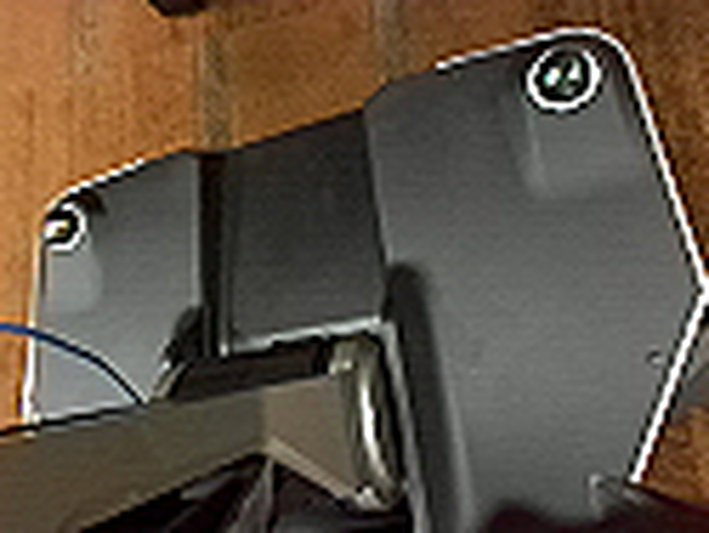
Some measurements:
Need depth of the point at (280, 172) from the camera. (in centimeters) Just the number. 54.8
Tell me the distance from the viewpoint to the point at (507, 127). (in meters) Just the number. 0.424
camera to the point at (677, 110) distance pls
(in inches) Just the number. 24.9
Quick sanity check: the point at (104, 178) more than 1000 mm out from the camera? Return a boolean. false
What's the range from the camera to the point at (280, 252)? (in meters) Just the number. 0.514
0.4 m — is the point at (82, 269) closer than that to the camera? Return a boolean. false
